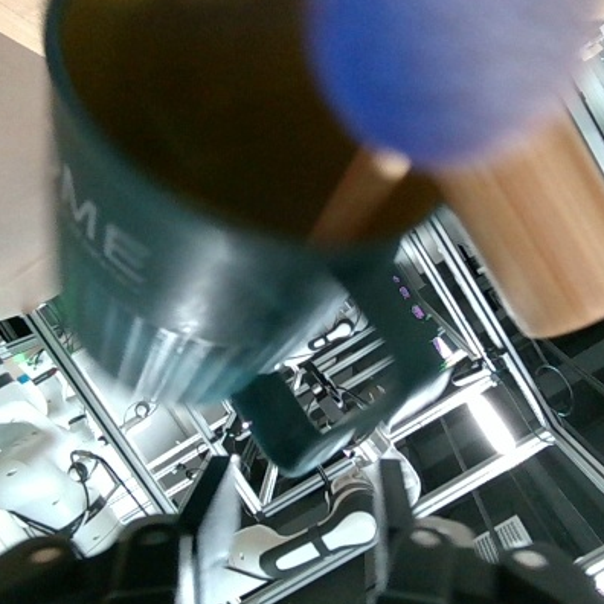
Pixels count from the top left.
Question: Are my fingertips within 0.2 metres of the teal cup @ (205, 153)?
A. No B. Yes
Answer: B

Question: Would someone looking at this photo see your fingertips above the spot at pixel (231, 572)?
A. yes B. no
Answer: A

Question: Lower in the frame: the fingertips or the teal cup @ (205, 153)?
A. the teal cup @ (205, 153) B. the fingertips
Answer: B

